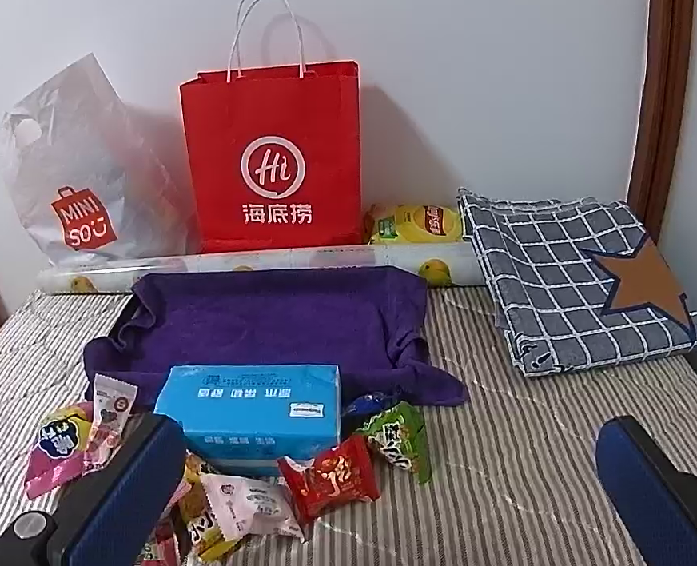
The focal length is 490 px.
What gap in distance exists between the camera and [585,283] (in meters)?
0.56

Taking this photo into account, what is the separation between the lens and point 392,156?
71.7 centimetres

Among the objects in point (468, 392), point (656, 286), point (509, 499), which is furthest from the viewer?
point (656, 286)

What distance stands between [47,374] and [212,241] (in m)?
0.29

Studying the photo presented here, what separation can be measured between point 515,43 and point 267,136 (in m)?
0.38

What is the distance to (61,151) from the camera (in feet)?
1.77

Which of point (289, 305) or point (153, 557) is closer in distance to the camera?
point (153, 557)

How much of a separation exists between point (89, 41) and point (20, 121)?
0.20m

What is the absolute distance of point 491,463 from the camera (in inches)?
15.19

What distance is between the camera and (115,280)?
2.064ft

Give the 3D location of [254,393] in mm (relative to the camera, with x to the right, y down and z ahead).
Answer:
(-77, 90, 389)

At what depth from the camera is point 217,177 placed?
0.62 meters

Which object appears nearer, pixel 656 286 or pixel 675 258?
pixel 656 286

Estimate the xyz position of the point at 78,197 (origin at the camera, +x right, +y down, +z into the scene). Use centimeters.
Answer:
(-37.2, -11.5, 59.5)

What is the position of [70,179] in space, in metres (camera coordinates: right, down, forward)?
(-0.376, -0.136, 0.575)

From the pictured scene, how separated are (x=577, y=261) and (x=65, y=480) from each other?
624mm

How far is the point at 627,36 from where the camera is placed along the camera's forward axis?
1.950ft

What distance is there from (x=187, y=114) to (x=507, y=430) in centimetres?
51.7

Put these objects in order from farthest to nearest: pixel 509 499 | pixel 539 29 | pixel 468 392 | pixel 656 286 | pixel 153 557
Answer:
pixel 539 29
pixel 656 286
pixel 468 392
pixel 509 499
pixel 153 557

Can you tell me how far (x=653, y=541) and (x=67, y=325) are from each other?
2.207 feet

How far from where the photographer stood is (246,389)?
39.2 cm

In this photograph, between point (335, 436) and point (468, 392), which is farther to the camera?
point (468, 392)

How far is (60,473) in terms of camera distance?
0.34 meters
